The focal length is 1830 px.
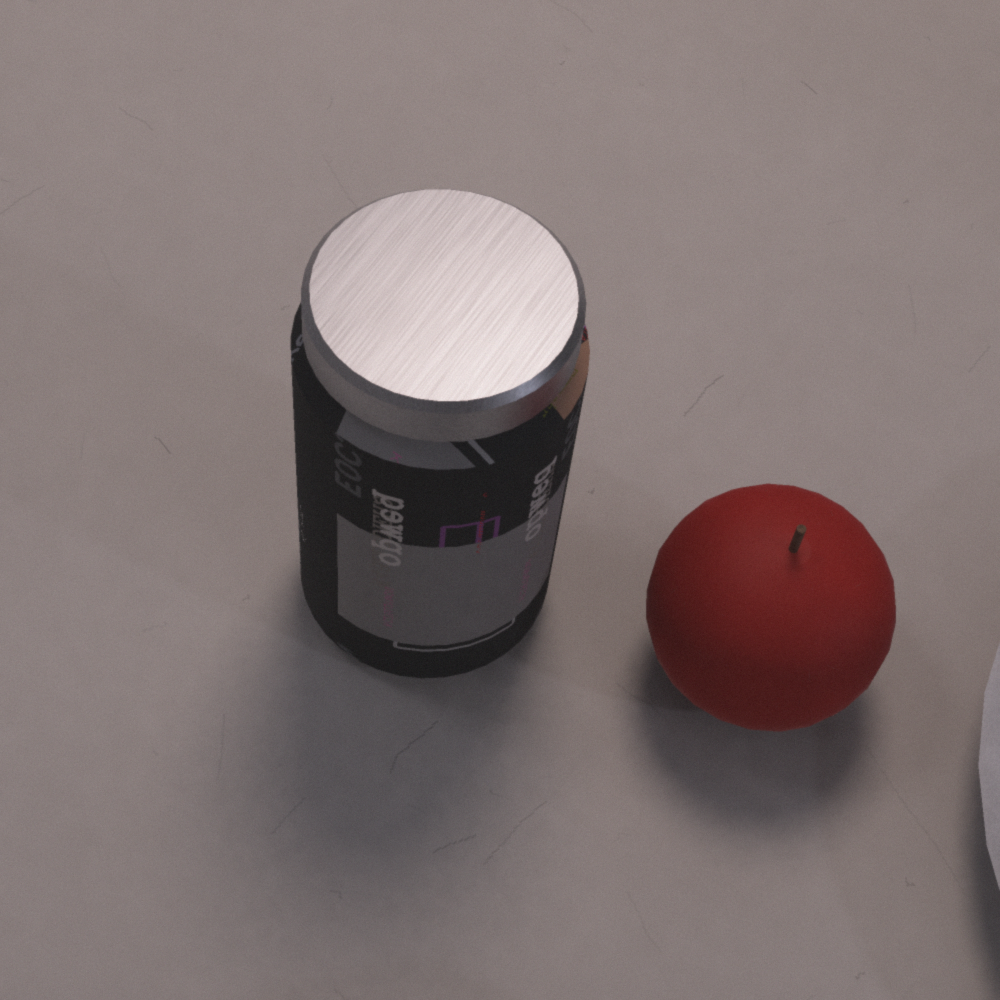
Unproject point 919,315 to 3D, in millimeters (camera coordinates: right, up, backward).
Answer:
(136, 60, -591)

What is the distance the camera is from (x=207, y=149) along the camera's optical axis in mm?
607

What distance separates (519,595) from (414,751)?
0.05 meters

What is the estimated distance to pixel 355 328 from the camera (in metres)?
0.41

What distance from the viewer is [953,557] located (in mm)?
543

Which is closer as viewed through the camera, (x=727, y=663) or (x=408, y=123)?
(x=727, y=663)

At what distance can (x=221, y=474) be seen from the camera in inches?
21.26

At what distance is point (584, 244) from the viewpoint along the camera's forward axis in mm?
597

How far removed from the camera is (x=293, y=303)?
0.58 meters

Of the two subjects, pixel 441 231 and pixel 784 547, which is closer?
pixel 441 231

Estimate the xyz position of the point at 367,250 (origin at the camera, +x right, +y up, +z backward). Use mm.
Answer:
(-30, 57, -420)

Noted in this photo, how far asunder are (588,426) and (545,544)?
92 millimetres

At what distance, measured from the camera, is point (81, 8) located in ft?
2.09

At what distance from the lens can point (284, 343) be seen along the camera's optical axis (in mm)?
567

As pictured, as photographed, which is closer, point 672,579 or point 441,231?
point 441,231

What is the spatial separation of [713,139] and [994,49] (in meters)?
0.12

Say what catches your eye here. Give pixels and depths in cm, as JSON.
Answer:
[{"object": "jar", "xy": [434, 426], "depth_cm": 40.4}]

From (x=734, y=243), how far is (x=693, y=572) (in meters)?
0.17
